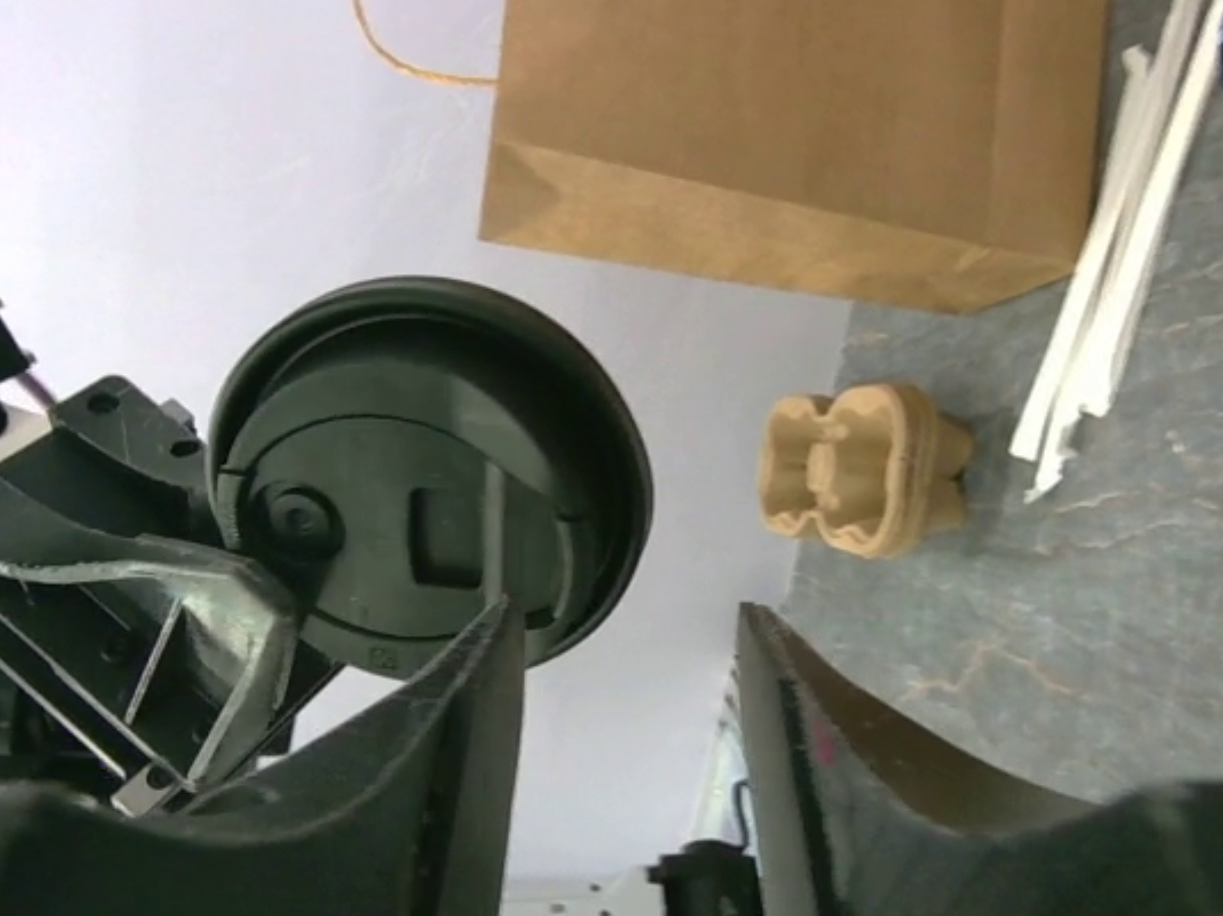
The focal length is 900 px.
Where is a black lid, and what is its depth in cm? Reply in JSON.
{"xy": [408, 484], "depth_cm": 16.4}
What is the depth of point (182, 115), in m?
0.669
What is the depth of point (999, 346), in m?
0.537
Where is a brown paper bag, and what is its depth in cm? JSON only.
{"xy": [811, 104], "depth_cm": 42.2}
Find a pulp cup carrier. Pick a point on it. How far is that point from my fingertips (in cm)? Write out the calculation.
Where the fingertips would meet: pixel (632, 620), depth ≈ 14.9 cm
Pulp cup carrier: pixel (862, 470), depth ≈ 59.8 cm
Ahead = object depth − fingertip depth = 59.8 − 14.9 = 44.9 cm
Right of the fingertips ≈ 14.7 cm
Down from the fingertips ≈ -3.7 cm
Total distance = √(ahead² + right² + down²) = √(44.9² + 14.7² + (-3.7)²) = 47.4 cm
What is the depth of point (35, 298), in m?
0.687
